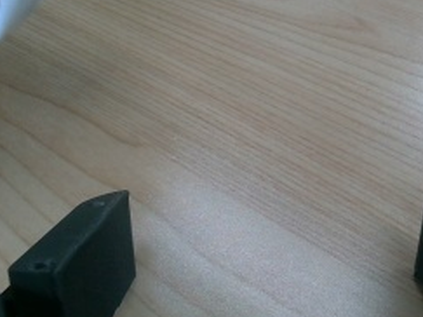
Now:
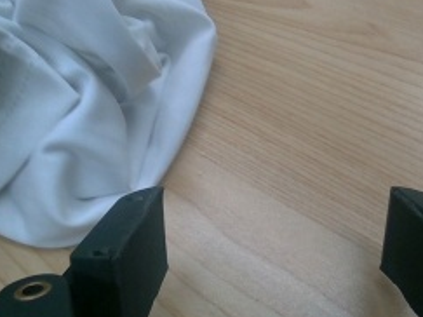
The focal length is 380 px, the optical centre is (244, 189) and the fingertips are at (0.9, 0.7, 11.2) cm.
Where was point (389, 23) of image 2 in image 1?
[376, 18]
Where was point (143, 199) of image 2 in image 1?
[104, 204]
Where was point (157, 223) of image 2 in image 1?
[121, 229]
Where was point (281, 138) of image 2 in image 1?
[261, 141]
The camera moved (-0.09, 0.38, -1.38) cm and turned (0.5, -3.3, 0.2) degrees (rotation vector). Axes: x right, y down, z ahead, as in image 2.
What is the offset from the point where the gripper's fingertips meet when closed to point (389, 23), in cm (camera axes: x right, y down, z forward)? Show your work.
In image 1: (376, 18)
Lens distortion: small
Corrected for the turn = (376, 18) rotated by (-0.5, 3.3, -0.2) degrees = (400, 18)
Shift in x = 400 − 389 = 11 px
Pixels from centre = 400 − 244 = 156 px
Depth = (focal length × move right − pixels from centre × move ahead) ÷ shift = (380 × (-0.09) − 156 × (-1.38)) ÷ 11 = (-34.2 − (-215.28)) ÷ 11 = 181.08 ÷ 11 = 16.5 cm
Right of the camera = (x − centre x) × depth ÷ focal length = (389 − 244) × 16.5 ÷ 380 = 6.3 cm
Down from the camera = (y − centre y) × depth ÷ focal length = (23 − 189) × 16.5 ÷ 380 = -7.2 cm
Offset = (right, down, depth) − fingertips = (6.3, -7.2, 16.5) − (0.9, 0.7, 11.2) = (5.4, -7.9, 5.3) cm
Between the fingers? no
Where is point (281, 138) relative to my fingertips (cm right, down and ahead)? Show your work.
In image 1: (261, 141)
Lens distortion: small
Corrected for the turn = (261, 141) rotated by (-0.5, 3.3, -0.2) degrees = (283, 144)
Shift in y = 144 − 138 = 6 px, too small to triangulate
Estimated depth ≈ 13.6 cm
Right of the camera = (x − centre x) × depth ÷ focal length = (281 − 244) × 13.6 ÷ 380 = 1.3 cm
Down from the camera = (y − centre y) × depth ÷ focal length = (138 − 189) × 13.6 ÷ 380 = -1.8 cm
Offset = (right, down, depth) − fingertips = (1.3, -1.8, 13.6) − (0.9, 0.7, 11.2) = (0.4, -2.5, 2.4) cm
Between the fingers? no
